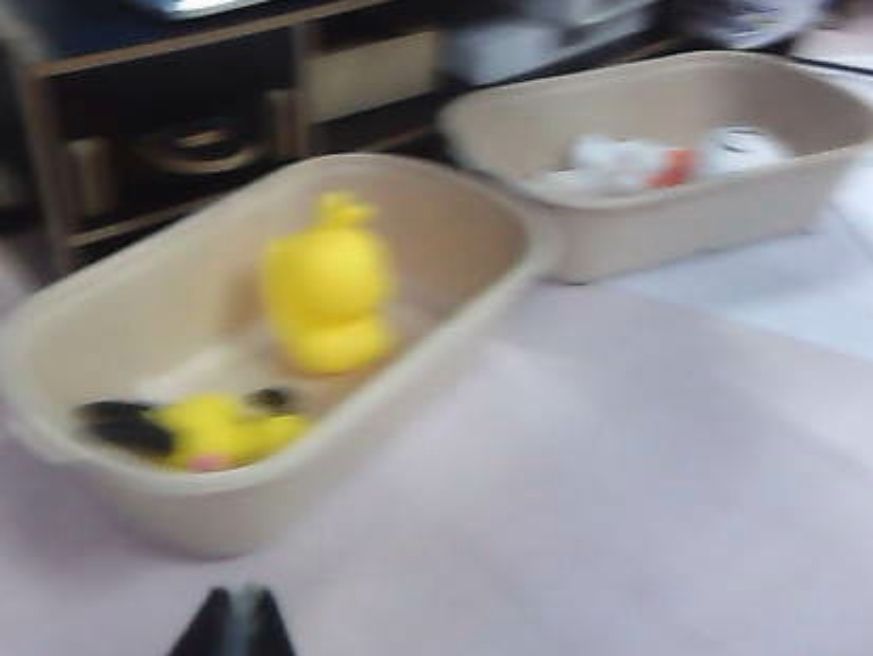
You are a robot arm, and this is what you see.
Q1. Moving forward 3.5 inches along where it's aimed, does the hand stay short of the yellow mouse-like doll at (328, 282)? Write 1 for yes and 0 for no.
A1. 1

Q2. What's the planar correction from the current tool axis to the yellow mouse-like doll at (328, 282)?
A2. 0.1 inches right and 3.6 inches down

